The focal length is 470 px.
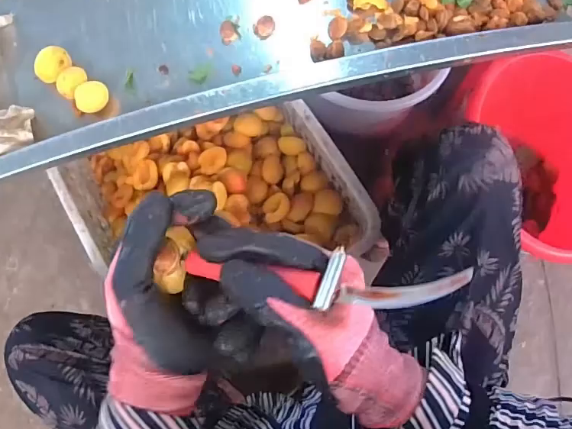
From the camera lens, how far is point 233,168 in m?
0.655

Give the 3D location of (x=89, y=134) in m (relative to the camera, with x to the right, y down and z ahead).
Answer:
(-0.195, -0.081, 0.436)

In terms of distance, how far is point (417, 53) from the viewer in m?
0.430

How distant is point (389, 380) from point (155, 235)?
171 mm

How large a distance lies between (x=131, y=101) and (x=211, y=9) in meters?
0.146

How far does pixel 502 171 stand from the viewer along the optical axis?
40.0 centimetres

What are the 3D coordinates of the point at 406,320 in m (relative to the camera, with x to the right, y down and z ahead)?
(0.122, 0.104, 0.452)

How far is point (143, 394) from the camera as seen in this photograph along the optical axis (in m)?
0.280

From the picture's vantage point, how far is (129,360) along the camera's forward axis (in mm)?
282

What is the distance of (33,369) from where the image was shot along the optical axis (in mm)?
446

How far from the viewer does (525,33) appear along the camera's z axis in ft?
1.394

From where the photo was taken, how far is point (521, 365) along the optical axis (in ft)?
2.631

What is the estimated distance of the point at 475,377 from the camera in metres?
0.423

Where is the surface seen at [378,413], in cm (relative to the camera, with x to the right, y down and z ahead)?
(6.1, 12.2, 26.9)
